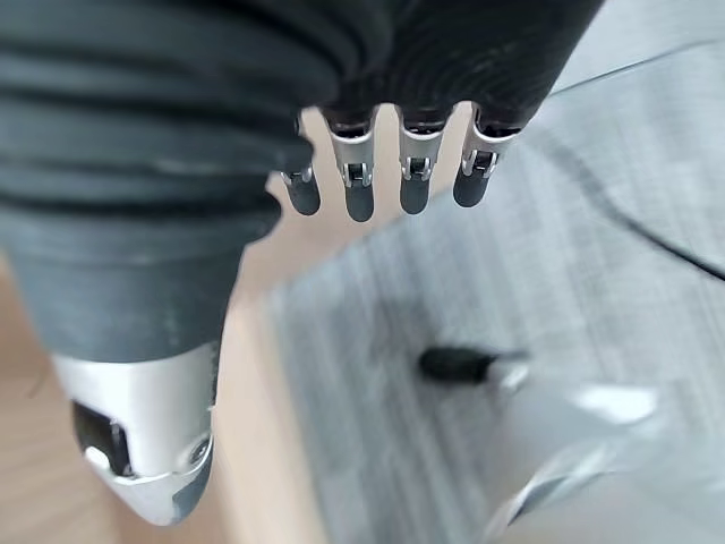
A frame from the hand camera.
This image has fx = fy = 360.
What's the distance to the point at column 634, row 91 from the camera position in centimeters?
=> 57.6
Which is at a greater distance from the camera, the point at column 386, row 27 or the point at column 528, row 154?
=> point at column 528, row 154
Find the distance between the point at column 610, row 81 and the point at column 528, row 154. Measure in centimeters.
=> 17.1
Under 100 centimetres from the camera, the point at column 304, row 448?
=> yes
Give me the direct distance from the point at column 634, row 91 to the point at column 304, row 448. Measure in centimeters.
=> 82.6
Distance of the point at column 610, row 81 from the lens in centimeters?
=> 58.2
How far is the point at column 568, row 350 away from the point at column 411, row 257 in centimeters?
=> 29.3
